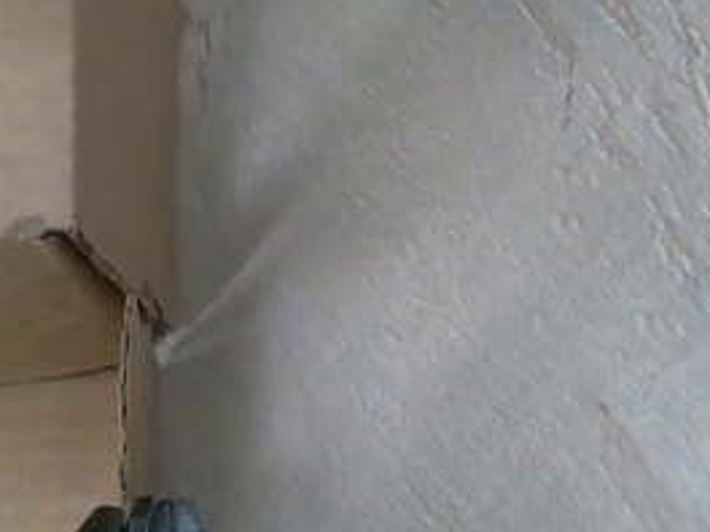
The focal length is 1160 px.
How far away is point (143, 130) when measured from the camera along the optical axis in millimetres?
161

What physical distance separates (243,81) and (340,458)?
0.203 ft

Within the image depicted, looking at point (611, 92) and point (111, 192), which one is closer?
point (111, 192)

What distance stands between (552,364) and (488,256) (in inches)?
0.73

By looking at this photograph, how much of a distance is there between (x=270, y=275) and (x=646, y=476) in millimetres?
61

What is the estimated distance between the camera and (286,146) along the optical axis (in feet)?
0.597

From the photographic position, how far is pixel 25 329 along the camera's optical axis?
0.149m

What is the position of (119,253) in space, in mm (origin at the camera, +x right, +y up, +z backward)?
(-29, 1, -142)

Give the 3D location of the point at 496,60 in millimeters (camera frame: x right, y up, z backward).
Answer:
(21, 31, -183)

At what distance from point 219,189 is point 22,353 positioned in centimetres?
4.2

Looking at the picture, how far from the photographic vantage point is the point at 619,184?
17.7cm

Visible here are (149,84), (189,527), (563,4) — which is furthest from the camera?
(563,4)

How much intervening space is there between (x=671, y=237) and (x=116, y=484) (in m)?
0.088

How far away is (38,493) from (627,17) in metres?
0.114

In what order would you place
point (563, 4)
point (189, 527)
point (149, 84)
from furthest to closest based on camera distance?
point (563, 4) → point (149, 84) → point (189, 527)

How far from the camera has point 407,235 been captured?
176mm

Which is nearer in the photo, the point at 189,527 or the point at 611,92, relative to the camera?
the point at 189,527

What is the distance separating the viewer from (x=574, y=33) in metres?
0.184

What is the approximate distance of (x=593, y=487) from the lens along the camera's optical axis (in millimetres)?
164

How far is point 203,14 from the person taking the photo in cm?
19.0

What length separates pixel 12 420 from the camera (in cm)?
16.7

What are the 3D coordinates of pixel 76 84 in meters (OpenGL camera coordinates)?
(-0.033, 0.021, -0.132)
